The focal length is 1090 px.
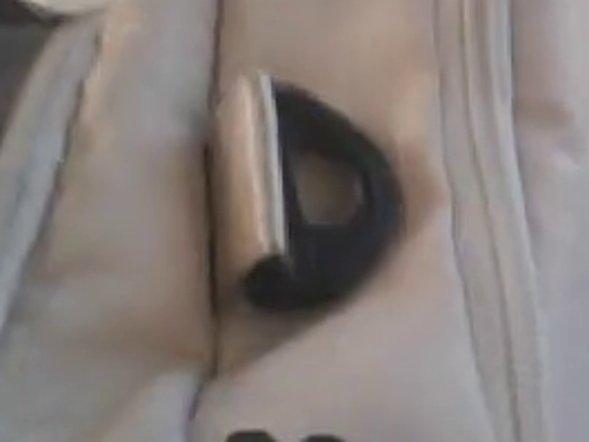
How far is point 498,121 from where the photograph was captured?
0.658 ft

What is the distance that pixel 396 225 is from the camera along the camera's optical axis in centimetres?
19.3

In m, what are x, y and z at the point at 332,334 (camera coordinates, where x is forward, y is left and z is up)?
(0.177, -0.006, -0.018)

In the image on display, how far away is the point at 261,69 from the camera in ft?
0.731

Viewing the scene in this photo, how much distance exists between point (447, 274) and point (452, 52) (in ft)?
0.168

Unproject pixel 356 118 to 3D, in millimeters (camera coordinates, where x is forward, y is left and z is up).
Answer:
(209, -12, 20)

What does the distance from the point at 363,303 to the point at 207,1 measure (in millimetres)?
85

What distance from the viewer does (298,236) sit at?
192 mm

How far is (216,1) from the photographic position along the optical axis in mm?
235

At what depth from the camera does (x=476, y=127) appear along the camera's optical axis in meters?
0.199

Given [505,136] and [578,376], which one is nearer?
[505,136]

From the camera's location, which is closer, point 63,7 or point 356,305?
point 356,305

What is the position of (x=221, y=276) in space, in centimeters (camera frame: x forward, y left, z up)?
(19.3, 1.3, -1.0)

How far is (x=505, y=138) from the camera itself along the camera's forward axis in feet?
0.649

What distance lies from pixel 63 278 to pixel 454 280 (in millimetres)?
64

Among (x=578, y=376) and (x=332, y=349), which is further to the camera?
(x=578, y=376)

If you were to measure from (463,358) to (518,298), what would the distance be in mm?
15

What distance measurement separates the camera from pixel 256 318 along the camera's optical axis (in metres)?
0.190

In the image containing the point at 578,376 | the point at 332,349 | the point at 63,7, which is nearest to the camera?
the point at 332,349

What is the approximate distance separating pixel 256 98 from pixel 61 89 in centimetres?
3.6

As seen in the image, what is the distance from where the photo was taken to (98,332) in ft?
0.566

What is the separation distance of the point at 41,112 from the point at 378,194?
0.205ft

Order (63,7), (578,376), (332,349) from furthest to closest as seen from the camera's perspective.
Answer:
(63,7) > (578,376) > (332,349)
